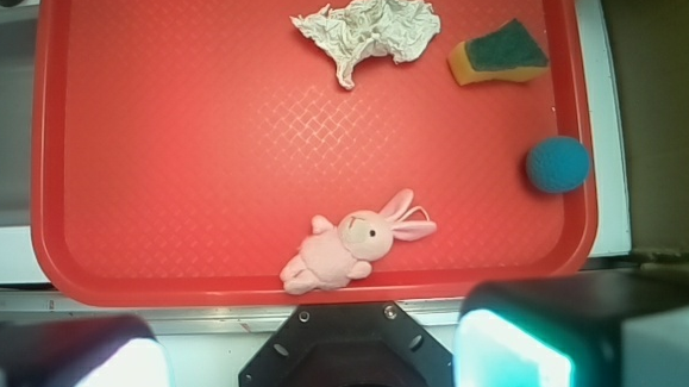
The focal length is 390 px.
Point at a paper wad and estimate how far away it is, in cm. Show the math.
Position in the image: (369, 25)
Endpoints: (325, 51), (431, 4)
Span in pixels = √((431 - 325)² + (51 - 4)²) = 116 px
Real span ≈ 8.7 cm
Distance from the camera = focal length × real span / span in pixels = 390 × 8.7 / 116 = 29.2 cm
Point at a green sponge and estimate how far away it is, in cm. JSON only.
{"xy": [499, 54], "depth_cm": 27.0}
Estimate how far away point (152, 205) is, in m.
0.281
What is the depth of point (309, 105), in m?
0.288
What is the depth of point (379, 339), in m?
0.257
